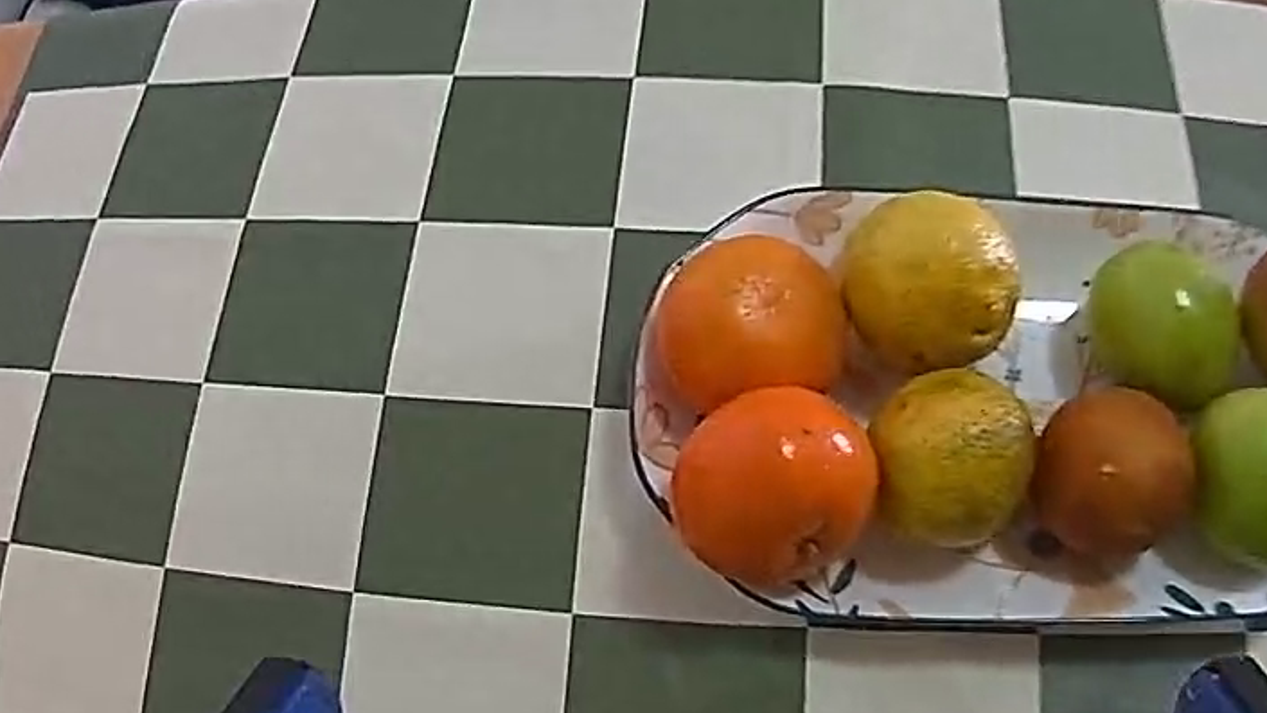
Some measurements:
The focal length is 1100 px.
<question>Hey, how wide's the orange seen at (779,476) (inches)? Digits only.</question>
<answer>2.2</answer>
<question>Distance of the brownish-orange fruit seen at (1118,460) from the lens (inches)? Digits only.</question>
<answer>12.8</answer>
